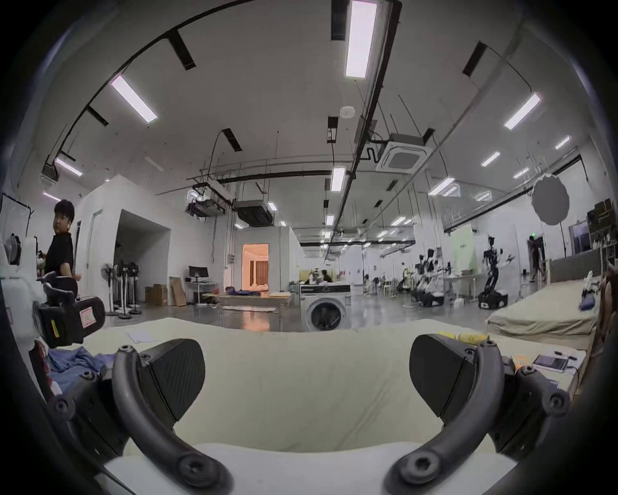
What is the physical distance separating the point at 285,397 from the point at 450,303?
5334 millimetres

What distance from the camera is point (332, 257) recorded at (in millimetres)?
8484

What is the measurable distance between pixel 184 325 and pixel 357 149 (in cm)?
431.2

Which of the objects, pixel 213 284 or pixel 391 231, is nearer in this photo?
pixel 213 284

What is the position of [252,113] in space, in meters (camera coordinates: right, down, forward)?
(-1.626, -3.822, 4.129)

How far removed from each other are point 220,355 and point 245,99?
5.444 meters

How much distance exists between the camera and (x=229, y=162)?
6302 mm

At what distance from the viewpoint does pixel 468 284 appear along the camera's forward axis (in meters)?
4.167

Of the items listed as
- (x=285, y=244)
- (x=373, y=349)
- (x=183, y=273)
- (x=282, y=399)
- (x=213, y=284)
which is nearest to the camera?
(x=282, y=399)

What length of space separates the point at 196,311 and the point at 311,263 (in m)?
5.327

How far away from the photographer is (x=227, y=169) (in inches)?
257.15

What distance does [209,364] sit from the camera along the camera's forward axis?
54.8cm

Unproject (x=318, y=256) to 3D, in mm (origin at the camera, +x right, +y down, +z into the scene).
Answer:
(425, 392, 8536)

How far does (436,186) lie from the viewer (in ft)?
15.242

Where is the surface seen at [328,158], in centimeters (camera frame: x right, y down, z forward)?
(72.5, -333.6, 631.7)

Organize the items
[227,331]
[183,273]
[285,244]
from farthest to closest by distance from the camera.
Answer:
[285,244] → [183,273] → [227,331]

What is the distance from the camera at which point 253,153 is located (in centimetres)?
594.8

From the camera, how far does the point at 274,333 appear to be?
1083 millimetres

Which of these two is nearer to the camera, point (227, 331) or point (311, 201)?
point (227, 331)

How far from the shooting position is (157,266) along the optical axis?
443.6 centimetres

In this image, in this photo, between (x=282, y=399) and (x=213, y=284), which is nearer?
(x=282, y=399)

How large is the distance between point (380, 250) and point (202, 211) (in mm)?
7901

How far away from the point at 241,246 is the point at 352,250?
16.480ft
